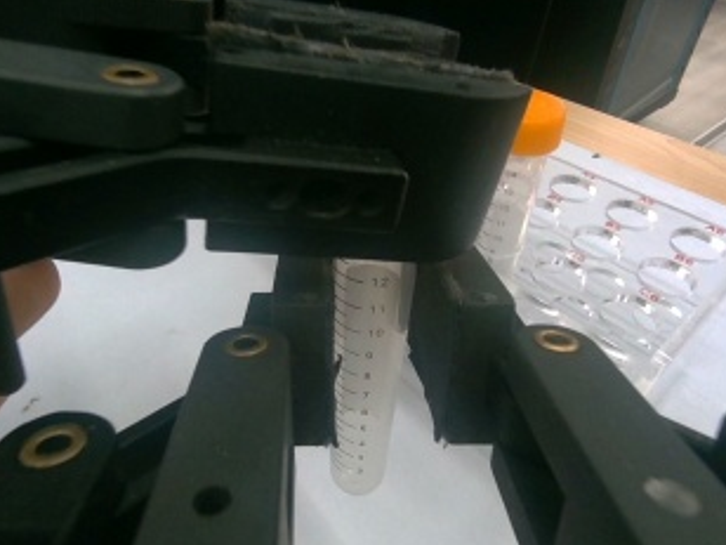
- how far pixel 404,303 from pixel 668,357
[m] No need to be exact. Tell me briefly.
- About 0.09 m.
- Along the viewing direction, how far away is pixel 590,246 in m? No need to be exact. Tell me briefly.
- Estimated at 0.18 m.
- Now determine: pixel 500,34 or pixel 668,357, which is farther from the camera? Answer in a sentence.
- That would be pixel 500,34.
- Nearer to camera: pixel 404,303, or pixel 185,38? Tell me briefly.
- Pixel 185,38.
